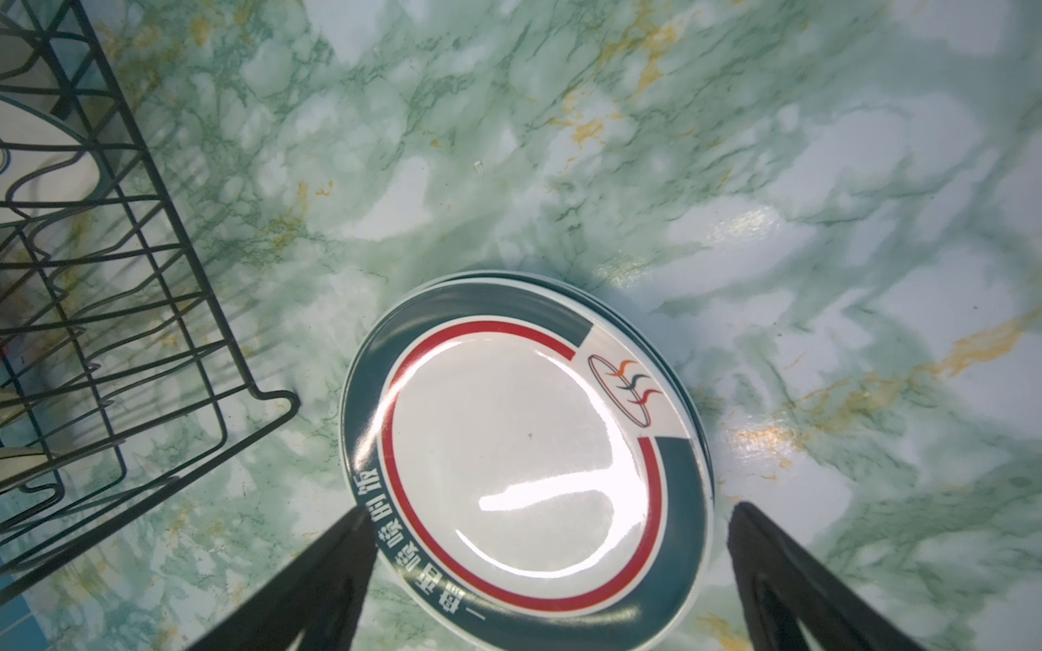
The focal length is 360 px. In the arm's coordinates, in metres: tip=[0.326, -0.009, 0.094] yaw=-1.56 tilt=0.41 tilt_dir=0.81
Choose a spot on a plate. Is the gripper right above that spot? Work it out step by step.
Plate: pixel (526, 462)
Spot straight below the gripper: (593, 407)
Offset right in the image ≈ -0.033 m
Offset up in the image ≈ -0.032 m
Image right, in the arm's axes = (cos(yaw), sin(yaw)) = (cos(-1.56), sin(-1.56)) = (0.011, -1.000)
Image up, in the arm's axes = (-sin(yaw), cos(yaw)) = (1.000, 0.011)
Move = offset right × image right + offset up × image up = -0.033 × (0.011, -1.000) + (-0.032) × (1.000, 0.011) = (-0.032, 0.033) m
New position = tip + move = (0.326, -0.009) + (-0.032, 0.033) = (0.294, 0.024) m
Distance to move = √((-0.032)² + 0.033²) = 0.046 m
Lined up (within 0.02 m)? 0.046 ≥ 0.02, so no
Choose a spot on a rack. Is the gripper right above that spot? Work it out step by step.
Rack: pixel (132, 399)
Spot straight below the gripper: (593, 407)
Offset right in the image ≈ -0.385 m
Offset up in the image ≈ -0.048 m (measured parallel to the ground, though from here the point appears above the landing spot)
Image right, in the arm's axes = (cos(yaw), sin(yaw)) = (cos(-1.56), sin(-1.56)) = (0.011, -1.000)
Image up, in the arm's axes = (-sin(yaw), cos(yaw)) = (1.000, 0.011)
Move = offset right × image right + offset up × image up = -0.385 × (0.011, -1.000) + (-0.048) × (1.000, 0.011) = (-0.052, 0.384) m
New position = tip + move = (0.326, -0.009) + (-0.052, 0.384) = (0.274, 0.375) m
Distance to move = √((-0.052)² + 0.384²) = 0.388 m
Lined up (within 0.02 m)? 0.388 ≥ 0.02, so no
